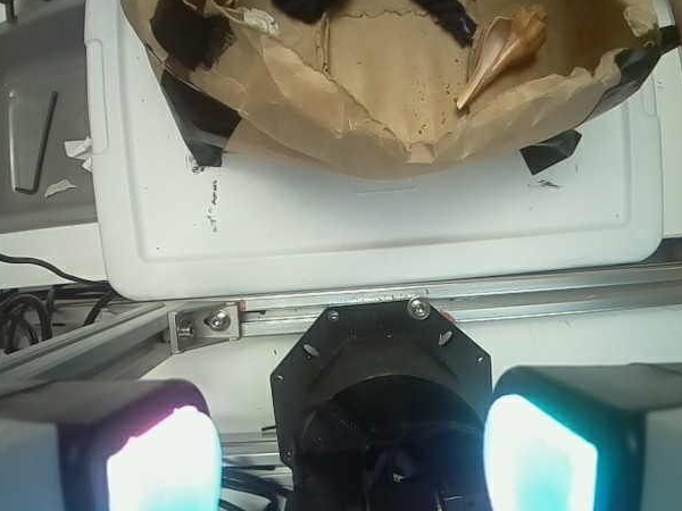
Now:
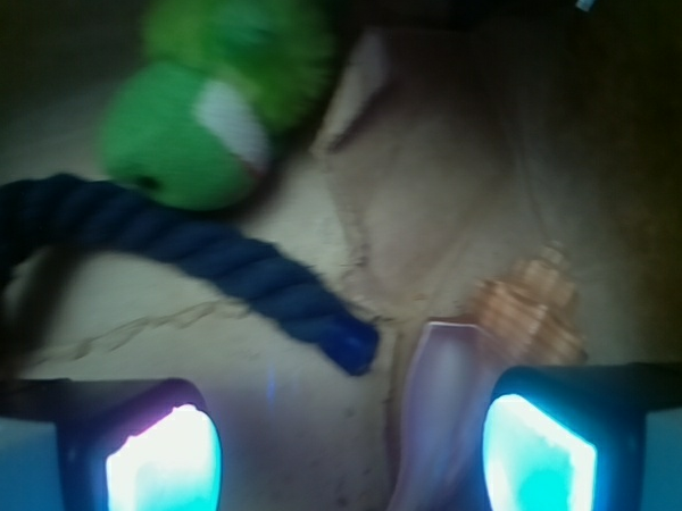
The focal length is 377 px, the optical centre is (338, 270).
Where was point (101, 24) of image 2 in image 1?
out of view
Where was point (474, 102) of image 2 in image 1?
out of view
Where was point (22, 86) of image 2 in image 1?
out of view
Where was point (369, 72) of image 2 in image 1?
out of view
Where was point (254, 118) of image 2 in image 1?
out of view
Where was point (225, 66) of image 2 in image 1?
out of view
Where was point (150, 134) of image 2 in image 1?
out of view
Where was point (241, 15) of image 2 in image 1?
out of view
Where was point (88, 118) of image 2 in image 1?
out of view
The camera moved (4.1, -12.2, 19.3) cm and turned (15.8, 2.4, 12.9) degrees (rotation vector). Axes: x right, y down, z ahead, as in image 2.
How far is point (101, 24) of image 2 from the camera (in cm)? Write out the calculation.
Same point in image 1: out of view, so can't triangulate
Estimated depth ≈ 9.7 cm
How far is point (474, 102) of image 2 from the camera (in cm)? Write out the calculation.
Same point in image 1: out of view, so can't triangulate
Estimated depth ≈ 9.8 cm
